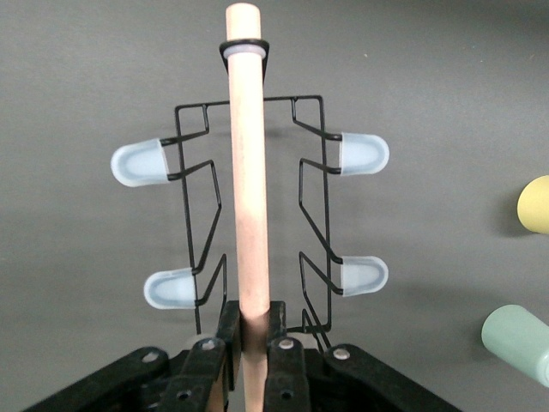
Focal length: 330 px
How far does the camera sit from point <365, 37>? 0.378 m
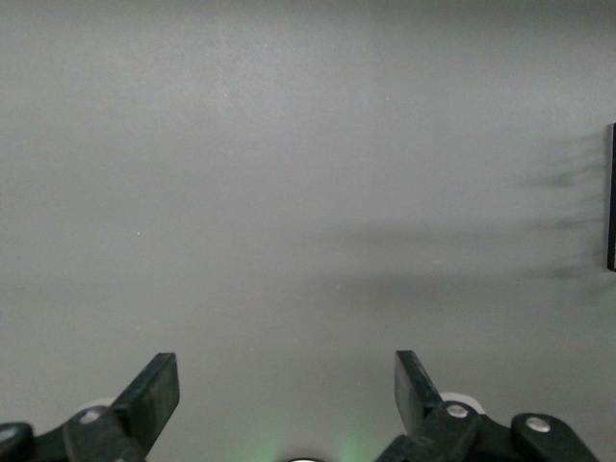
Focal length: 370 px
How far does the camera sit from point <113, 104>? 0.534 m
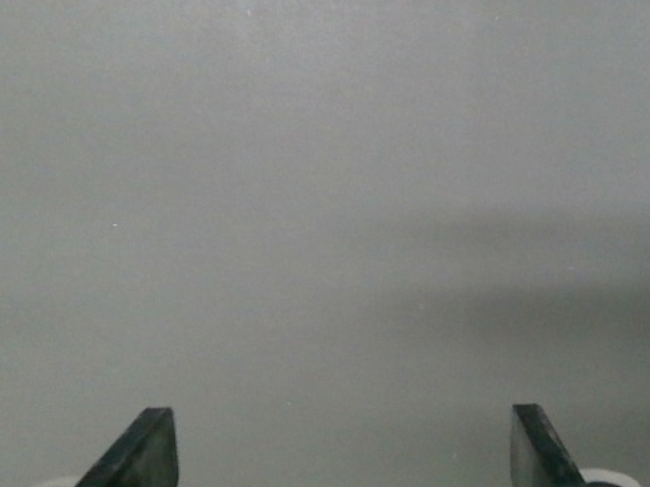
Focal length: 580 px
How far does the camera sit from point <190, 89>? 0.560 m
